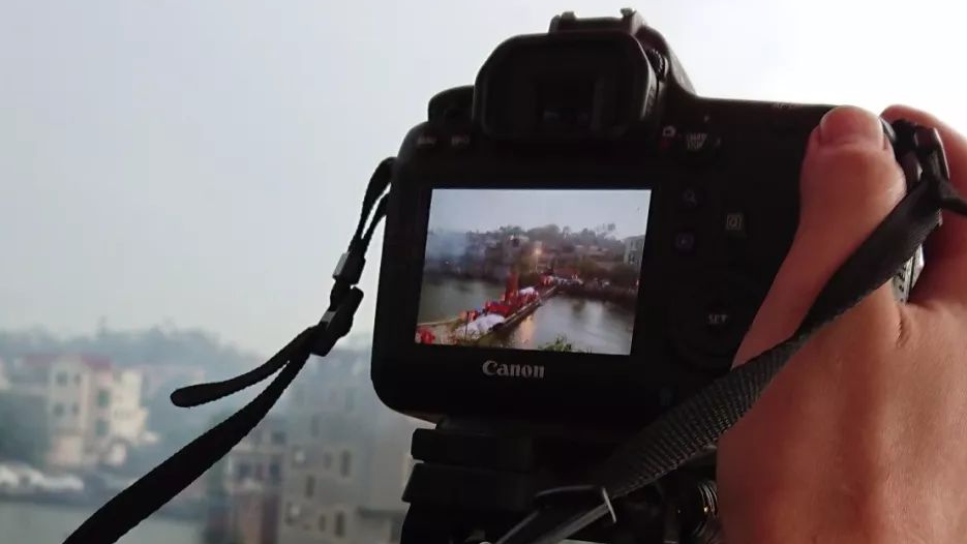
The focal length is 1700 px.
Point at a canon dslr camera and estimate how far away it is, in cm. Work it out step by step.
Position in the image: (582, 233)
Edges: (372, 380), (824, 107)
Size in pixels = sqrt((824 - 372)^2 + (380 - 107)^2) = 528 px
Actual size ≈ 14.0 cm
Depth = focal length * actual size / size in pixels = 1700 * 14.0 / 528 = 45.1 cm
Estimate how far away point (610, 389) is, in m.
0.447
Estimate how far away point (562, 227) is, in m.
0.452
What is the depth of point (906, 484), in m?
0.403
